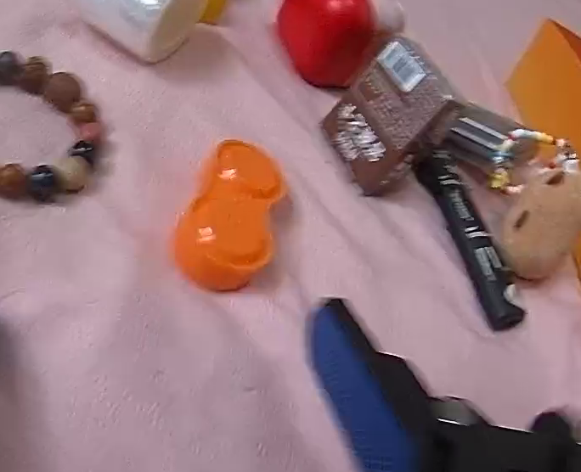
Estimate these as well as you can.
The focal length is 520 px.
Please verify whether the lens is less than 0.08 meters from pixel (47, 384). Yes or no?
No.

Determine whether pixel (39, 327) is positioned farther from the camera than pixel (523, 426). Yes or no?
No.

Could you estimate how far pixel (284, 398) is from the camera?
0.137 meters.

